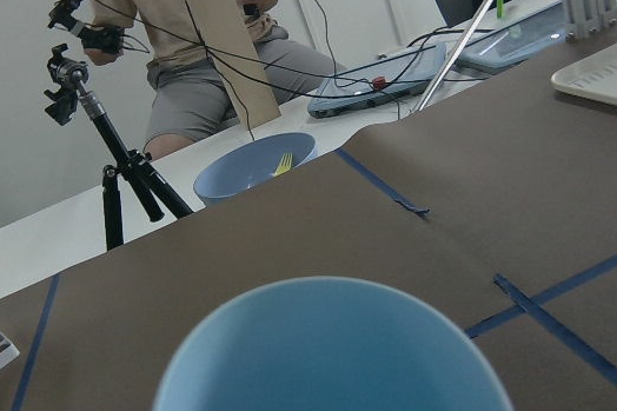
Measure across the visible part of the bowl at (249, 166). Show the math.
Real span ≈ 19.5 cm
Opposite edges: (194, 191), (311, 136)
Span in the image = √((311 - 194)² + (191 - 136)²) = 129 px
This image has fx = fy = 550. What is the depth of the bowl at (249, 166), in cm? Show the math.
Distance from the camera = focal length · real span / span in the image = 550 · 19.5 / 129 = 83.1 cm
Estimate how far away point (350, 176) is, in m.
0.64
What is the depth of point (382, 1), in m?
2.61
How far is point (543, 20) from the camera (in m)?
1.12
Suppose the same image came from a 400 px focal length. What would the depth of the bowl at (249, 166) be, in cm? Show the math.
Distance from the camera = focal length · real span / span in the image = 400 · 19.5 / 129 = 60.5 cm
